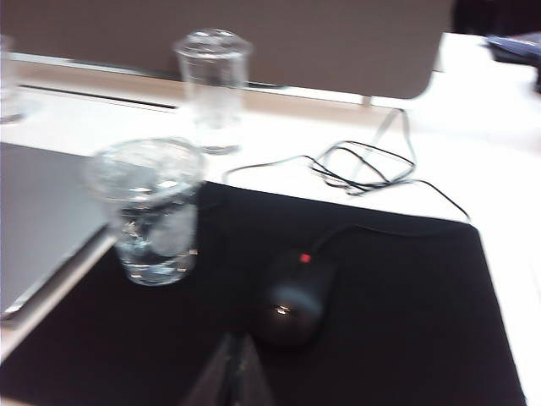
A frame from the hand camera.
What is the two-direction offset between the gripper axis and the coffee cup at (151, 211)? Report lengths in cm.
8.6 cm to the left, 7.3 cm down
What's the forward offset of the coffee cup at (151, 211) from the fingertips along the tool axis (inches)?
Around 6.9 in
